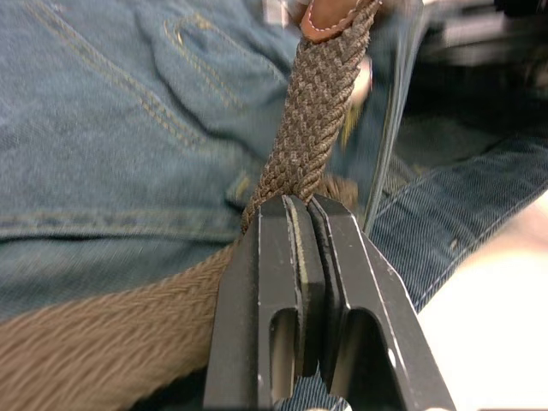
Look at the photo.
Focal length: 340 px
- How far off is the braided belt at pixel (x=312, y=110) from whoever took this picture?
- about 3.7 inches
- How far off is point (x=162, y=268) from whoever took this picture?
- about 4.5 inches
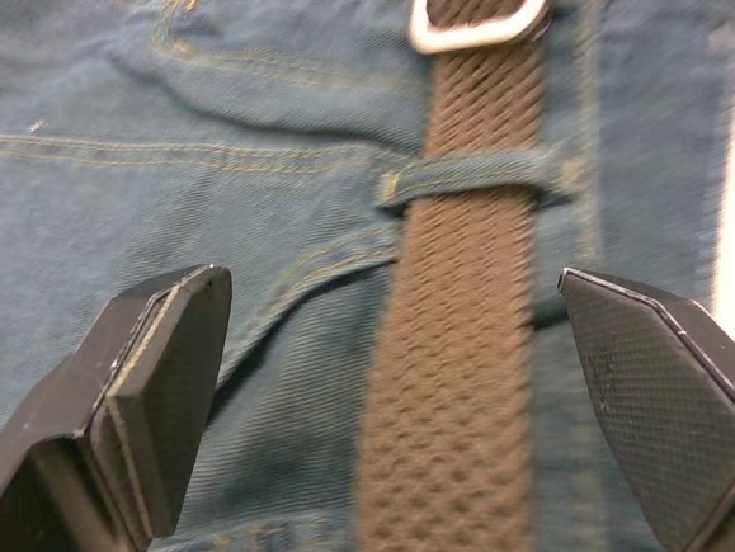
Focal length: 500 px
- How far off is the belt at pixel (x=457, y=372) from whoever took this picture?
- about 4.4 inches
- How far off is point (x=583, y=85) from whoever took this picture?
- about 6.0 inches
